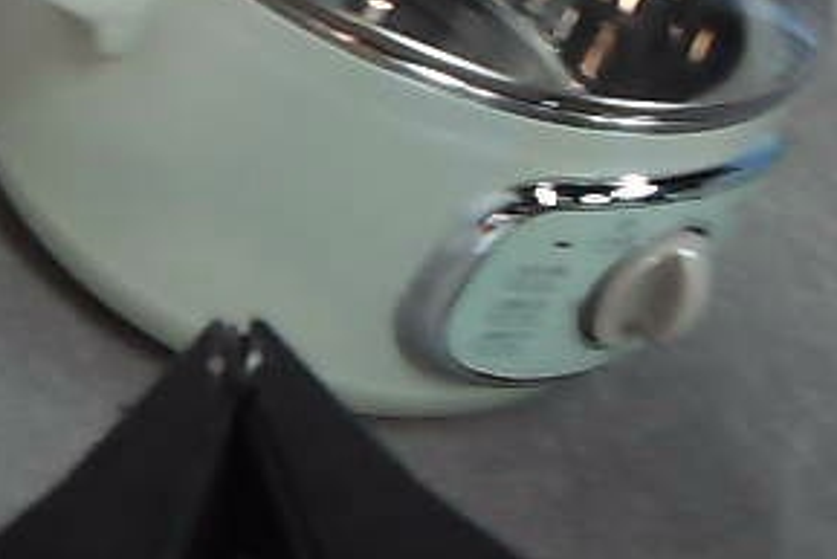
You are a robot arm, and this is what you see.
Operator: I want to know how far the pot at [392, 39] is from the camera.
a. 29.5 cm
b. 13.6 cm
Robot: a. 29.5 cm
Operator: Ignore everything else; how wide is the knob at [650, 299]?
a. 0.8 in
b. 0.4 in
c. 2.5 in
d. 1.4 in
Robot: d. 1.4 in
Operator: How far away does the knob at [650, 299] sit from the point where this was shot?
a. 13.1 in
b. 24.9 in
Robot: a. 13.1 in
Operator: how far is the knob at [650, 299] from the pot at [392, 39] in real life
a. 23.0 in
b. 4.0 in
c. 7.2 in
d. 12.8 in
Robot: b. 4.0 in
